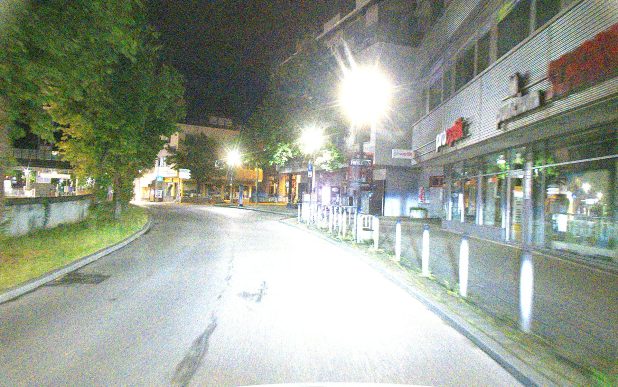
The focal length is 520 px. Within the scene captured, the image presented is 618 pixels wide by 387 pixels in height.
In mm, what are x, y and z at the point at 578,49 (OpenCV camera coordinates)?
(4781, -2417, 9393)

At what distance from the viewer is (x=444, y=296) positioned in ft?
25.0

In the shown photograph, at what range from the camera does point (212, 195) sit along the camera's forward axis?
6521cm

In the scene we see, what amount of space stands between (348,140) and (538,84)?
1048 inches

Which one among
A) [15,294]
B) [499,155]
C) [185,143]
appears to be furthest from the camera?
[185,143]

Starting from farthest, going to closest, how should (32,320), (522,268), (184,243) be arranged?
(184,243) > (522,268) > (32,320)

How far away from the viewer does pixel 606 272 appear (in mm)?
10256

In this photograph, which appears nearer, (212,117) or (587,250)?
(587,250)

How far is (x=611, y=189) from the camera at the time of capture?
11873 millimetres

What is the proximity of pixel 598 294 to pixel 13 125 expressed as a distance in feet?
34.2

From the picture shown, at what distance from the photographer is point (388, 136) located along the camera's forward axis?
34.5 metres

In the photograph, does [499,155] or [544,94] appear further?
[499,155]

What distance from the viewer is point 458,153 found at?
65.6 ft

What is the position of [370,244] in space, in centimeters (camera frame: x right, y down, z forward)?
(162, 149, 1491)

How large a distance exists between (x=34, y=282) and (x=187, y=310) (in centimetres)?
303

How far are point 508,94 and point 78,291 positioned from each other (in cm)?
1092

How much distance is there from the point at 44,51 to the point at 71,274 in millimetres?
3773

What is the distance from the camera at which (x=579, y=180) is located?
13378mm

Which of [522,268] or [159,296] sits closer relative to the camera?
[159,296]

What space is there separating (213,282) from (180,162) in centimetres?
5591

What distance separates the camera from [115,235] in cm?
1545

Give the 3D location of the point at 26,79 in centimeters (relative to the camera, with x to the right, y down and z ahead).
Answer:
(-530, -194, 960)

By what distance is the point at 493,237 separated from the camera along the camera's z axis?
18240 millimetres
